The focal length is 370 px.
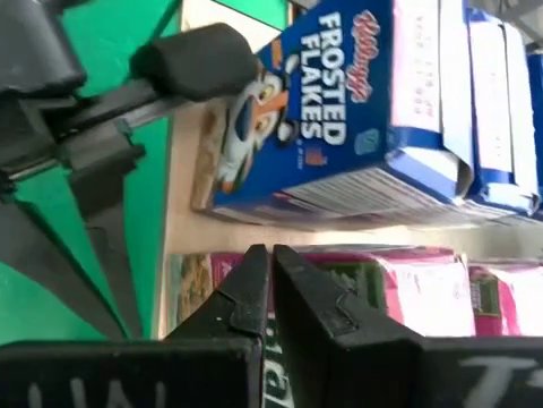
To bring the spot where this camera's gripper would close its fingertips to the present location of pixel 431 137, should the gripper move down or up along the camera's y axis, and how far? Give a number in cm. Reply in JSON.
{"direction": "up", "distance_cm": 3.6}

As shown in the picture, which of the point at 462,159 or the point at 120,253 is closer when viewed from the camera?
the point at 462,159

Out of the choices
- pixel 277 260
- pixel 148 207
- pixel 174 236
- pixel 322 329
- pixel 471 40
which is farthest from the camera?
pixel 148 207

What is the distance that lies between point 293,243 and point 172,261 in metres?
0.078

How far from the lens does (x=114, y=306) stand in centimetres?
15.5

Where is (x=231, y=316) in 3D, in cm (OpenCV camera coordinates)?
(-0.7, 2.0, 6.5)

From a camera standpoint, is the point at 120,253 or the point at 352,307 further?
the point at 120,253

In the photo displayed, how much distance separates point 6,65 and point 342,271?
0.095 metres

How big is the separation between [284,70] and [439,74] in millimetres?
56

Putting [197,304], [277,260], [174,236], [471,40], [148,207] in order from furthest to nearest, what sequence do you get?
[148,207] > [174,236] > [197,304] > [471,40] > [277,260]

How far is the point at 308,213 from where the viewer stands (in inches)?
6.28

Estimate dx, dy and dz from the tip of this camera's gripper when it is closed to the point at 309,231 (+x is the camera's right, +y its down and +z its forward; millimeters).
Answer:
(21, -1, 122)

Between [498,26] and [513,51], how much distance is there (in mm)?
11

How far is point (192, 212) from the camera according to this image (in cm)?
19.2

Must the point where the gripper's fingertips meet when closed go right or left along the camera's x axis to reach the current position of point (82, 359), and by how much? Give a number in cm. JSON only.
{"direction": "left", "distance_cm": 1.9}

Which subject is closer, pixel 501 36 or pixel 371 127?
pixel 371 127

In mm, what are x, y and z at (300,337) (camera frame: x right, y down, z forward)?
(6, 27, 76)

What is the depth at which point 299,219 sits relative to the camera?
18.2 centimetres

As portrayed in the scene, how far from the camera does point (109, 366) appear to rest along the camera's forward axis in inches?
1.31

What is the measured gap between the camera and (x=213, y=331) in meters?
0.060

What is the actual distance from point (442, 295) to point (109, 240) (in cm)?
11.3

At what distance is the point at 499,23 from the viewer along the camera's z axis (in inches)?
5.42

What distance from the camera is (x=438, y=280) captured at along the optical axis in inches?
4.11

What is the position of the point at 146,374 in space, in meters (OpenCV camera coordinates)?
(-0.012, 0.016, 0.034)

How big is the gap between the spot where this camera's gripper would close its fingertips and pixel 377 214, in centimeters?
5.6

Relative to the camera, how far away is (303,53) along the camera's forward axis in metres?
0.134
